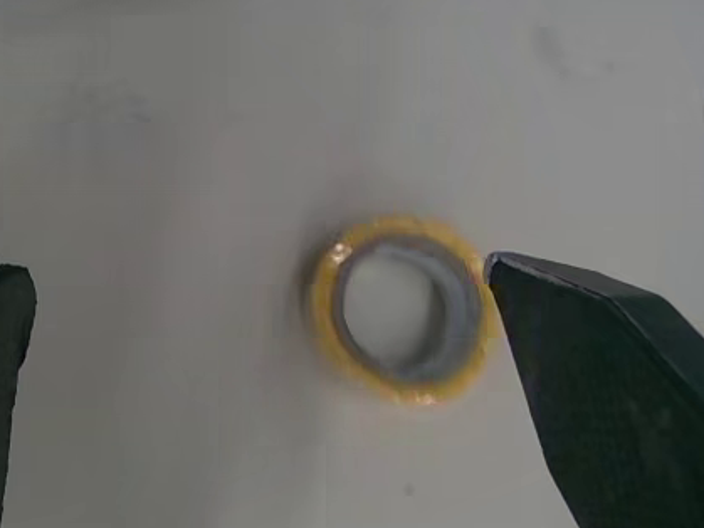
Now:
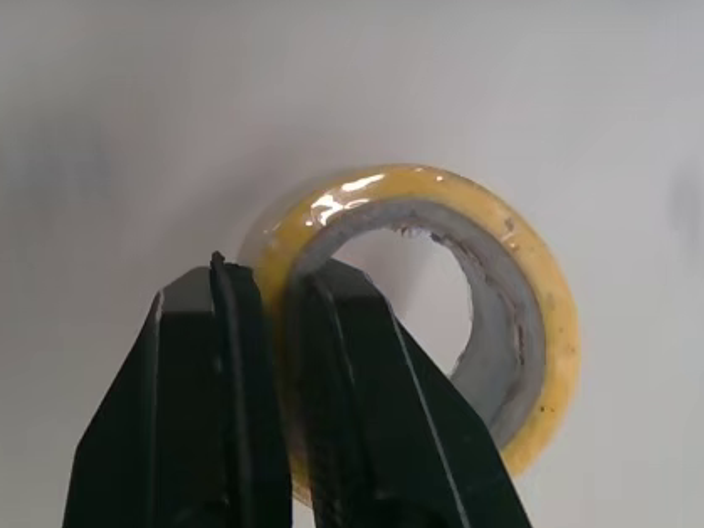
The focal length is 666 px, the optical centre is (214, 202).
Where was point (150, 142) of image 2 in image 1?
[181, 117]
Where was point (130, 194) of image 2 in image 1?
[177, 152]
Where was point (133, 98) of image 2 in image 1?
[162, 93]
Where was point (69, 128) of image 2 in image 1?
[126, 123]
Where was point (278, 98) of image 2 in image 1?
[255, 66]
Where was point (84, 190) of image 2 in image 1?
[146, 159]
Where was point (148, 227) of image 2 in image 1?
[195, 169]
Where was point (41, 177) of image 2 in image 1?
[116, 158]
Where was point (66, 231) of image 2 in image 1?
[141, 187]
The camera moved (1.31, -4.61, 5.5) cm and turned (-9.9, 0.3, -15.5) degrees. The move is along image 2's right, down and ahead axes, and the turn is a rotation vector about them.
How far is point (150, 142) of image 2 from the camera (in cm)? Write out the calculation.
Match in image 1: (181, 117)
Lens distortion: small
Without the rotation = (181, 117) rotated by (9.9, -0.3, 15.5) degrees = (217, -9)
Disparity in y = -9 - 142 = -151 px
Pixels from centre = -9 - 202 = -211 px
Depth = (focal length * move down - pixels from centre * move ahead) / disparity = (666 * (-4.61) - (-211) * 5.5) / (-151) = (-3070.26 - (-1160.5)) / (-151) = -1909.76 / (-151) = 12.6 cm
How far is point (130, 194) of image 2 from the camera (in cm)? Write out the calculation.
Match in image 1: (177, 152)
Lens distortion: small
Without the rotation = (177, 152) rotated by (9.9, -0.3, 15.5) degrees = (203, 26)
Disparity in y = 26 - 194 = -168 px
Pixels from centre = 26 - 202 = -176 px
Depth = (focal length * move down - pixels from centre * move ahead) / disparity = (666 * (-4.61) - (-176) * 5.5) / (-168) = (-3070.26 - (-968)) / (-168) = -2102.26 / (-168) = 12.5 cm
